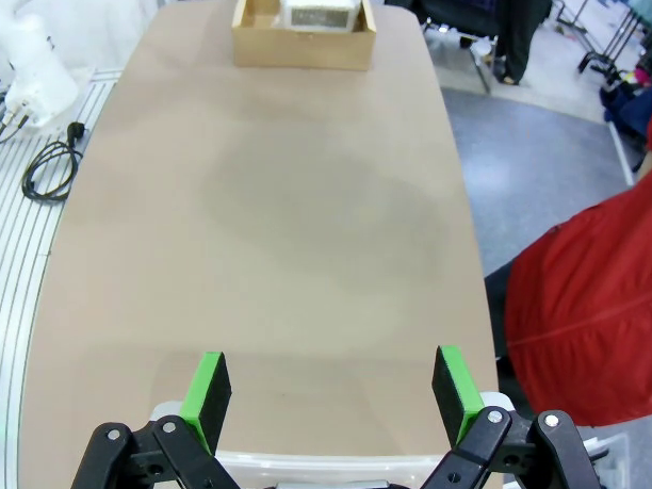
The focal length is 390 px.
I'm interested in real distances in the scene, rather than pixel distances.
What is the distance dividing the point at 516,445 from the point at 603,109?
312.1 cm

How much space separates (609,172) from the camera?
191.8 centimetres

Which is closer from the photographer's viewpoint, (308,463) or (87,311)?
(308,463)

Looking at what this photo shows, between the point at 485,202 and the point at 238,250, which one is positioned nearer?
the point at 238,250

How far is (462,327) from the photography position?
1.502ft

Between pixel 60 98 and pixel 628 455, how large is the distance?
2390 mm

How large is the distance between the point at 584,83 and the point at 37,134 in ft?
10.723

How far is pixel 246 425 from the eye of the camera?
1.260 ft

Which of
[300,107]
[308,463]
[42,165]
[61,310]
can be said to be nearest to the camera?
[308,463]

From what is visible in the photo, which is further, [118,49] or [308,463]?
[118,49]

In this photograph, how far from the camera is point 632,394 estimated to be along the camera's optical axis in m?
0.377

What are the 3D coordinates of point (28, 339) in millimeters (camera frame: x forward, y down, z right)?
(512, 161, -512)

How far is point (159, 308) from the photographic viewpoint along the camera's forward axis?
17.08 inches

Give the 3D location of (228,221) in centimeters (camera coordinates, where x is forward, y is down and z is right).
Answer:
(49.6, -3.1, -12.7)

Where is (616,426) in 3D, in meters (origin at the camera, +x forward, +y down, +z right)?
(1.270, 0.828, 1.329)

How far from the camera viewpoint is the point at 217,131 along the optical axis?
22.24 inches

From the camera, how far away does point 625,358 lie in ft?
1.252

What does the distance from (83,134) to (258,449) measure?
2.391ft

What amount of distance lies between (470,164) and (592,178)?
85.6 centimetres

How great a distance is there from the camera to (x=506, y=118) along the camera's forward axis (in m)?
1.965

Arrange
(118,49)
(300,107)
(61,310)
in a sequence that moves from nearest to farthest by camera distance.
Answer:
(61,310), (300,107), (118,49)

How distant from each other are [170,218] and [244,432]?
28.7 centimetres

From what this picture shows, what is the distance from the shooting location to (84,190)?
1.634 feet
